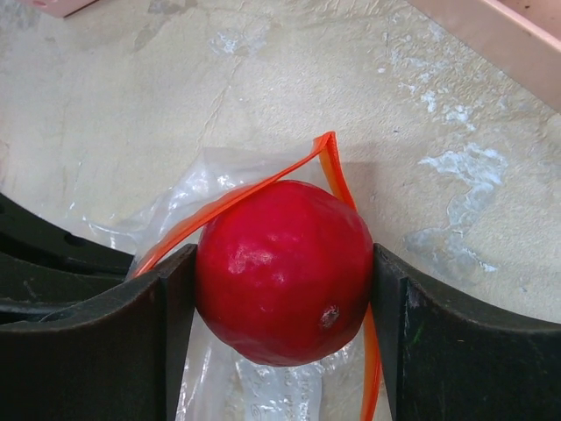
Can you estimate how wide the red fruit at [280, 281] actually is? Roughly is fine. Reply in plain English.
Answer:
The red fruit at [280, 281]: about 6 centimetres.
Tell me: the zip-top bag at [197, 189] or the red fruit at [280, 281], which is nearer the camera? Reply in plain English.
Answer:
The red fruit is nearer.
